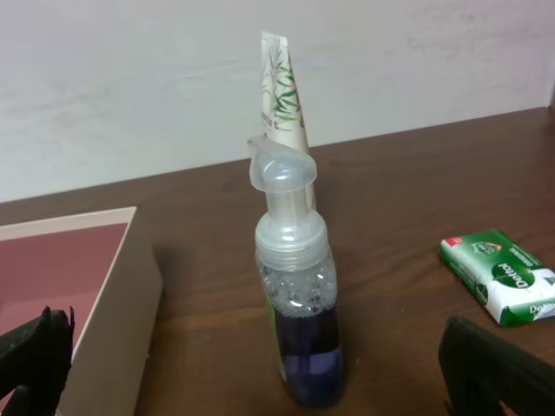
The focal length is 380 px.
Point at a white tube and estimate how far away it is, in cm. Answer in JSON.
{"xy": [281, 98], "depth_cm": 28.8}
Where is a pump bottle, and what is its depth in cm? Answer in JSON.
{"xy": [295, 288], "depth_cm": 20.0}
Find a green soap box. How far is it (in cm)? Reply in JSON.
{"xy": [508, 275], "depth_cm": 28.7}
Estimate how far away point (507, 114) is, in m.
0.628
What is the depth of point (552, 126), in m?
0.568
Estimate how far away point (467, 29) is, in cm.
54.3
